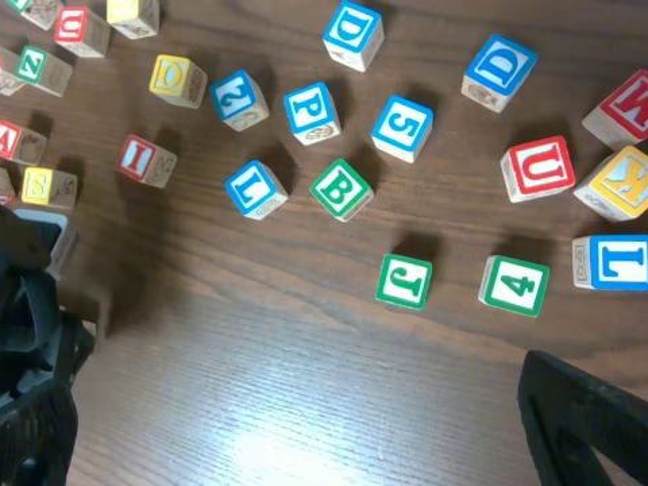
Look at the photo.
Input: Do you have the blue-framed cube in sight? (Y/N)
Output: Y
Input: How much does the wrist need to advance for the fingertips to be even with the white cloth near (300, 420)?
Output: I don't see a white cloth.
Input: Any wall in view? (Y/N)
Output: N
